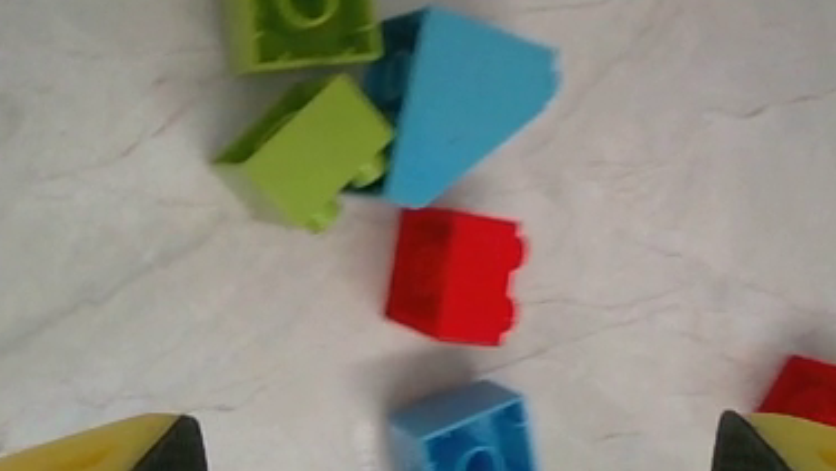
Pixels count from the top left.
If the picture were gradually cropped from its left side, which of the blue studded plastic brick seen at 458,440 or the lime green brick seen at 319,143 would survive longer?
the blue studded plastic brick

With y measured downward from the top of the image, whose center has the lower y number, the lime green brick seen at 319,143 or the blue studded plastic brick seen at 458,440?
the lime green brick

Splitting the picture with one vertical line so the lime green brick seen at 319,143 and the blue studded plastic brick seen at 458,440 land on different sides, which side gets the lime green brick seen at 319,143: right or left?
left

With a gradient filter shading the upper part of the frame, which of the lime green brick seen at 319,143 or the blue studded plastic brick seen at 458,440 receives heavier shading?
the lime green brick

